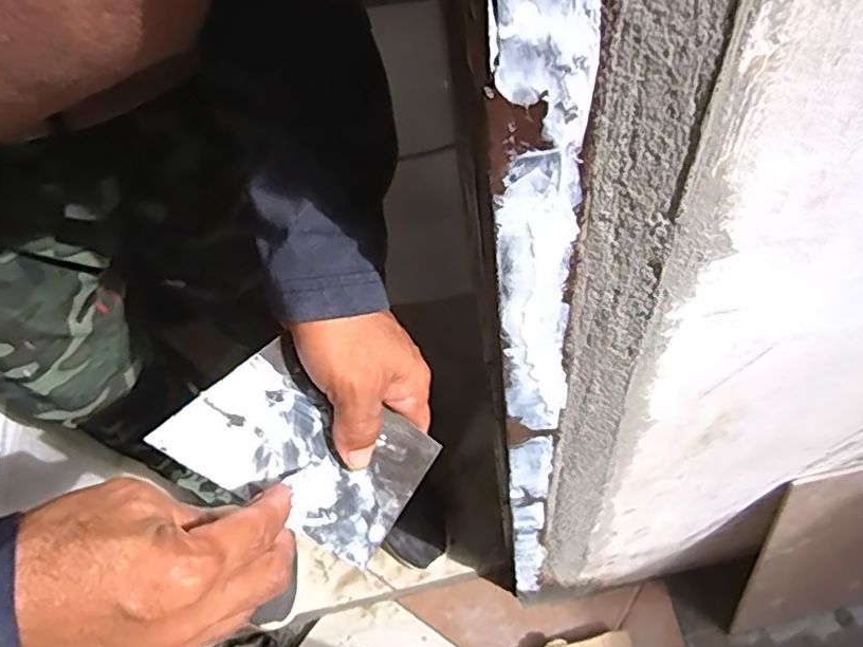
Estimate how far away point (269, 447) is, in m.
0.36
